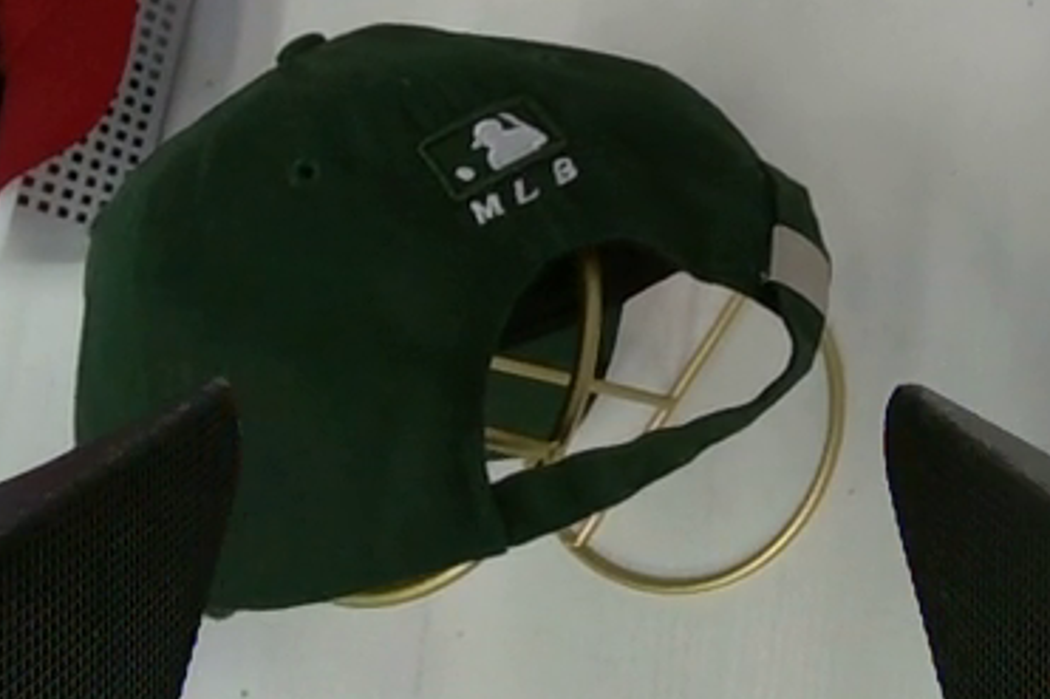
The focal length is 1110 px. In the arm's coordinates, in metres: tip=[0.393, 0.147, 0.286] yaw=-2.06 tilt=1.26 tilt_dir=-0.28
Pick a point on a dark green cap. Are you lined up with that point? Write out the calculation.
Dark green cap: at (375, 219)
Going straight down, the gripper lands at: (1031, 526)
Gap right in the image: about -0.073 m
Gap up in the image: about 0.053 m
Image right, in the arm's axes = (cos(yaw), sin(yaw)) = (cos(-2.06), sin(-2.06)) = (-0.470, -0.883)
Image up, in the arm's axes = (-sin(yaw), cos(yaw)) = (0.883, -0.470)
Move = gap right * image right + gap up * image up = -0.073 * (-0.470, -0.883) + 0.053 * (0.883, -0.470) = (0.081, 0.040) m
Target = tip + move = (0.393, 0.147) + (0.081, 0.040) = (0.474, 0.187) m
Distance to move = sqrt(0.081^2 + 0.040^2) = 0.090 m
Lined up (within 0.02 m)? 0.090 >= 0.02, so no
